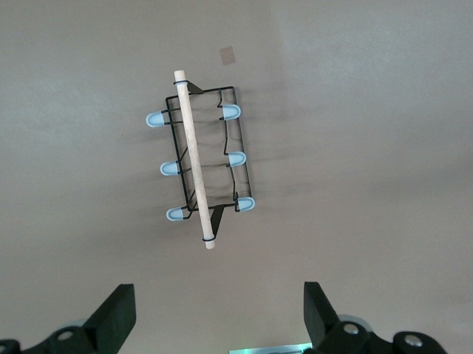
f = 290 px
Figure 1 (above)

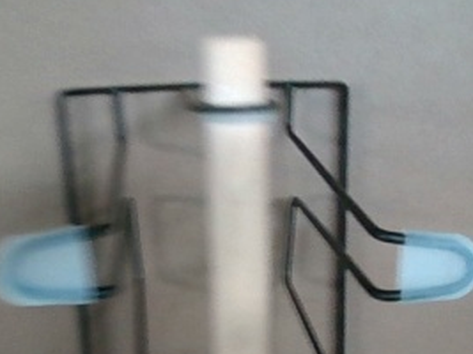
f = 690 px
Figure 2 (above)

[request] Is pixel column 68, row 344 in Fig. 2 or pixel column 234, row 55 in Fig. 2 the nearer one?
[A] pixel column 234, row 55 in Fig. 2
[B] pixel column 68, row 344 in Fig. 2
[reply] A
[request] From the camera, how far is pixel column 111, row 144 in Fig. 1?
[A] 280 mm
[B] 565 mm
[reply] B
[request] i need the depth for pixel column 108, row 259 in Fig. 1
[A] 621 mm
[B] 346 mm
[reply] A
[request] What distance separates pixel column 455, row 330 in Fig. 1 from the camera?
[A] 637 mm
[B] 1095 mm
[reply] A
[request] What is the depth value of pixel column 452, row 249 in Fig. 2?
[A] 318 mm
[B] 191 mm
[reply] B
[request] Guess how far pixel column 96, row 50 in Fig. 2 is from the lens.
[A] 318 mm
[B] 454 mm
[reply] A
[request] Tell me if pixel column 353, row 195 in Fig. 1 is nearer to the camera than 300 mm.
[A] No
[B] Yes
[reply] A
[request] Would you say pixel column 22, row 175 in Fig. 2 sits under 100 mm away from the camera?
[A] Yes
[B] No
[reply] B
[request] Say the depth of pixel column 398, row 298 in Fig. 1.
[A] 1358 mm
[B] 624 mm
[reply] B
